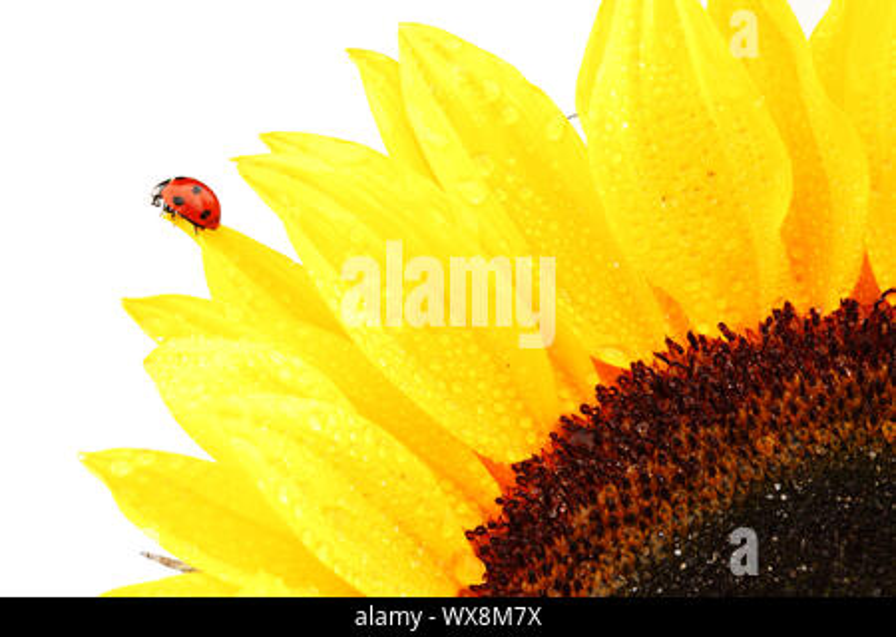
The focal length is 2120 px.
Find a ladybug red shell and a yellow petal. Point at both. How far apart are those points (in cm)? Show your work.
Ladybug red shell: pixel (190, 202), depth ≈ 21.6 cm
Yellow petal: pixel (315, 379), depth ≈ 19.4 cm
Gap across the image ≈ 2.2 cm
Depth gap = 21.6 − 19.4 = 2.2 cm
Distance = √(gap across the image² + depth gap²) = √(2.2² + 2.2²) = 3.1 cm
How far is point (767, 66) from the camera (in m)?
0.213
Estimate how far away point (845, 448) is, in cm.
19.3
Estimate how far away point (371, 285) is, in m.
0.198
